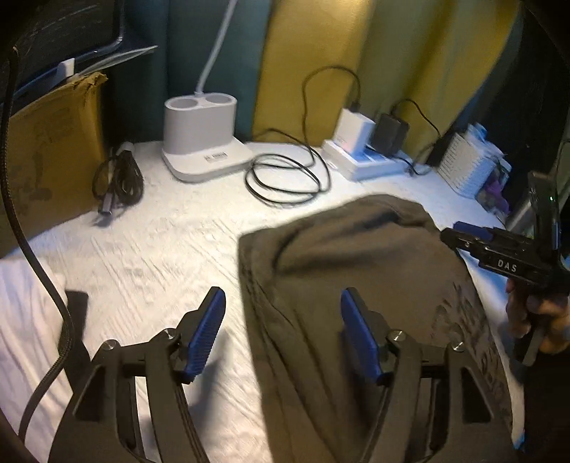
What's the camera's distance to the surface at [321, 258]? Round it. I'd say 17 centimeters.
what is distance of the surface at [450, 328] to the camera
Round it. Its depth is about 14 centimeters.
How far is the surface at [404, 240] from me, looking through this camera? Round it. Approximately 20 centimeters.
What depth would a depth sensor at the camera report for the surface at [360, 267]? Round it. Looks like 17 centimeters.
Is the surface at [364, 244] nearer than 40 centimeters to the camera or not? Yes
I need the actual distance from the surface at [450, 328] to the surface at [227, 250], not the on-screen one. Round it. Close to 21 centimeters.
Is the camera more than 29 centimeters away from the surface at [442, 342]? No
